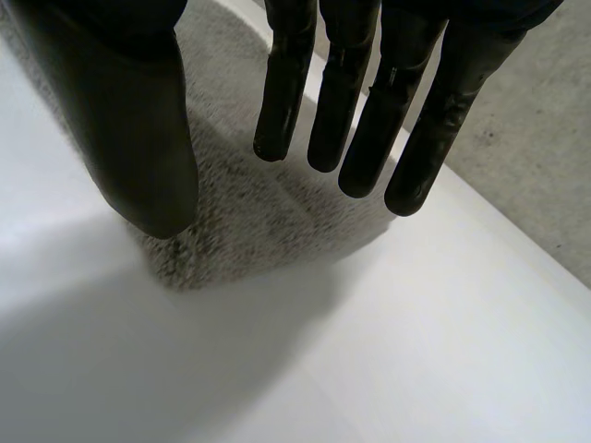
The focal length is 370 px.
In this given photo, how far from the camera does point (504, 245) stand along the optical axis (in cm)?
48.3

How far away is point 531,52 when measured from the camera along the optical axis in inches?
20.23

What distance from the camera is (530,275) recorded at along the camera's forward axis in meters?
0.456

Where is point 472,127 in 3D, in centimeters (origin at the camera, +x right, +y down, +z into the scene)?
(28.6, -14.4, 57.4)

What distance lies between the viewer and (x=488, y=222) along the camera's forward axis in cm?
51.3

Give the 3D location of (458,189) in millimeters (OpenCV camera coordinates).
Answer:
(249, -43, 544)

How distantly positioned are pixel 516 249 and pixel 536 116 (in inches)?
7.88

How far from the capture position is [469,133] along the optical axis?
578mm

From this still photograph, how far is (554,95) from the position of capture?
20.08 inches

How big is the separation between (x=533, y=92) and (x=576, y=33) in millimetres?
82

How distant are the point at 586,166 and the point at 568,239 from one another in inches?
4.26

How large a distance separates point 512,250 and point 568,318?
0.332 feet

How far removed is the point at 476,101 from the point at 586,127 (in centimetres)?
14.9

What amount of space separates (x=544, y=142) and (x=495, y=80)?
0.382 ft

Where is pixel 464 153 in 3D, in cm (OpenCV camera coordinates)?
(28.0, -10.5, 58.7)

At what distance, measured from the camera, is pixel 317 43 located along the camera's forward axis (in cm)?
68.2

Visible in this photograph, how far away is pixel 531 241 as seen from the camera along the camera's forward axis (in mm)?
554

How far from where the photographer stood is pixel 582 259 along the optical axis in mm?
532
